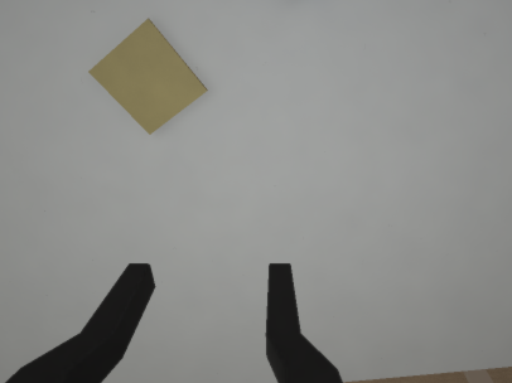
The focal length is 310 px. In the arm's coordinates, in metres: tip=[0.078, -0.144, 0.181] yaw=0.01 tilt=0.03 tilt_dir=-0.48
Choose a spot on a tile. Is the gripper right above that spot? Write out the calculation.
Tile: at (148, 77)
Where the gripper would land: (248, 110)
Gap right in the image: about -0.082 m
Gap up in the image: about 0.030 m
Image right, in the arm's axes = (cos(yaw), sin(yaw)) = (cos(0.01), sin(0.01)) = (1.000, 0.010)
Image up, in the arm's axes = (-sin(yaw), cos(yaw)) = (-0.010, 1.000)
Move = gap right * image right + gap up * image up = -0.082 * (1.000, 0.010) + 0.030 * (-0.010, 1.000) = (-0.082, 0.029) m
Target = tip + move = (0.078, -0.144) + (-0.082, 0.029) = (-0.004, -0.115) m
Length of the move = sqrt((-0.082)^2 + 0.029^2) = 0.087 m
Lined up (within 0.02 m)? 0.087 >= 0.02, so no
